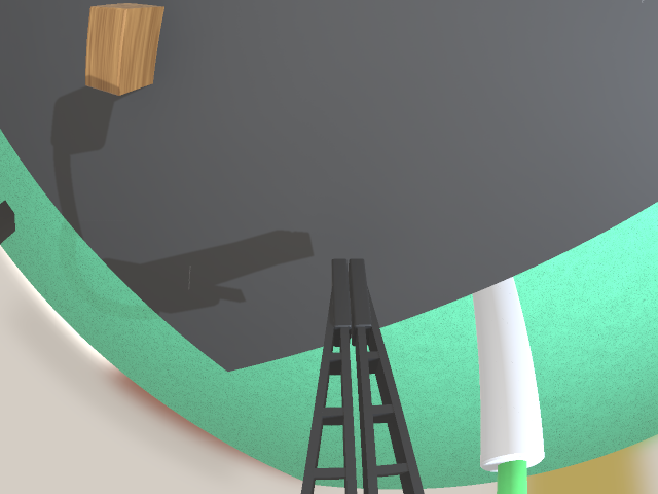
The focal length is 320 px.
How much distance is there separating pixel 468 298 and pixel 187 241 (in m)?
1.233

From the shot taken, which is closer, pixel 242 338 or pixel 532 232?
pixel 532 232

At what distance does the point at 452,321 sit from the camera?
1.314m

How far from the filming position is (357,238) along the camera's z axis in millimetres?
172

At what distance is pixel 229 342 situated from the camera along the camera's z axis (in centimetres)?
27.9

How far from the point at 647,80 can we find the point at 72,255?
2.839 metres

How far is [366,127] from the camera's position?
13.4 centimetres

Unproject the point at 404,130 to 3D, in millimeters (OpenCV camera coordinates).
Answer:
(33, -52, 131)

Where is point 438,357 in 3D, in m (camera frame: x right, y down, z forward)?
(0.561, 0.566, 1.491)

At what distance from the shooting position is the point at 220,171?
0.549 feet

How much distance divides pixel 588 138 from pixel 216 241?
0.221 m

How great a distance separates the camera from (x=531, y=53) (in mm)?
94

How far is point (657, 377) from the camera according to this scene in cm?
121.0

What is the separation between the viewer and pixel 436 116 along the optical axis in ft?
0.404

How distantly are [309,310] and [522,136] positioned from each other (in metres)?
0.171

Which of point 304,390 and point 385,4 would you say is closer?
point 385,4

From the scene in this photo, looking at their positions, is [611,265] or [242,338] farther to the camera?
[611,265]
